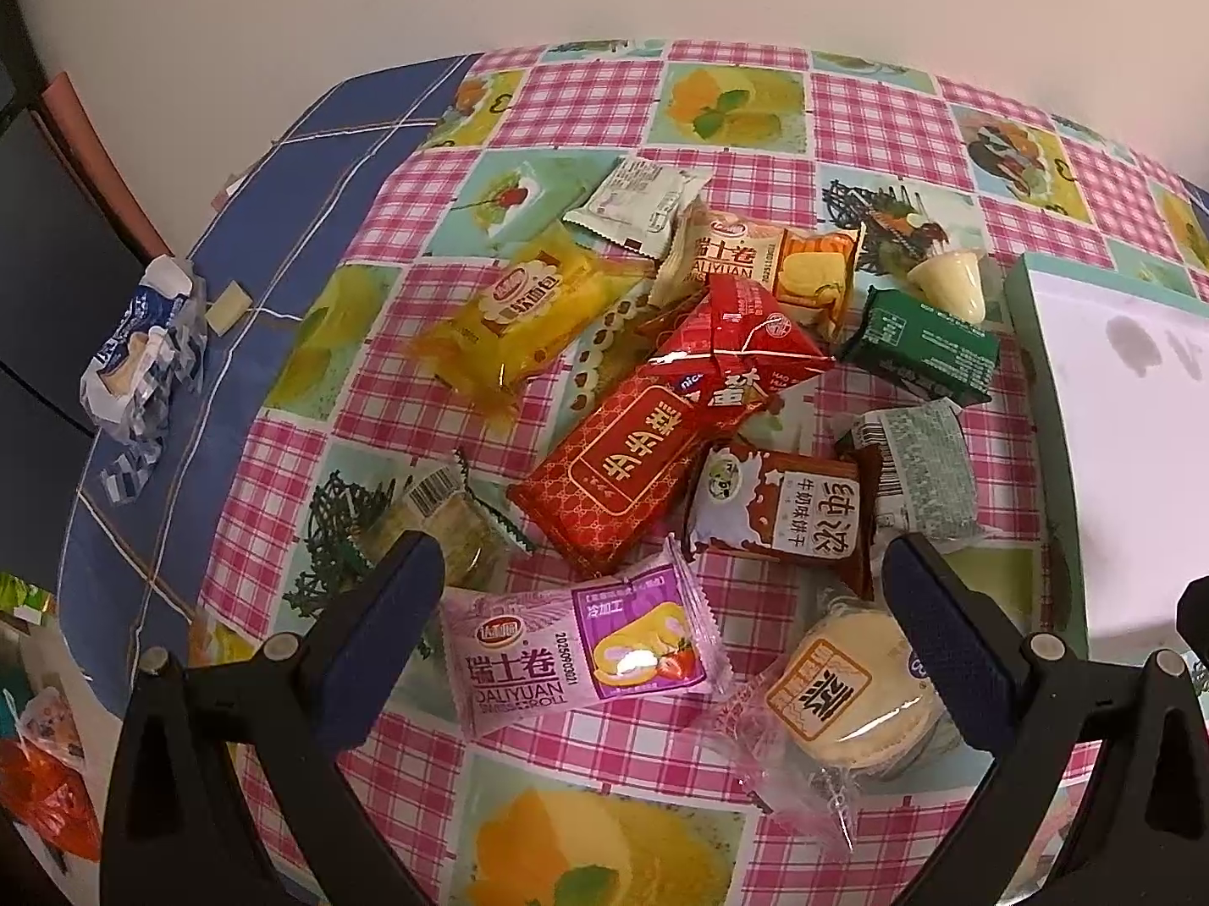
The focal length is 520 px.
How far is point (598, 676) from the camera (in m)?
0.154
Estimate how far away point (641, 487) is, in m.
0.210
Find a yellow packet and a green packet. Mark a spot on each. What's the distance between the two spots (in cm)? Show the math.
Yellow packet: pixel (556, 285), depth ≈ 22.8 cm
Green packet: pixel (904, 343), depth ≈ 22.0 cm
Offset across the image ≈ 16.1 cm
Depth offset = 22.8 - 22.0 = 0.8 cm
Total distance = √(offset across the image² + depth offset²) = √(16.1² + 0.8²) = 16.1 cm
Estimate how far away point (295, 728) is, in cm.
4.5
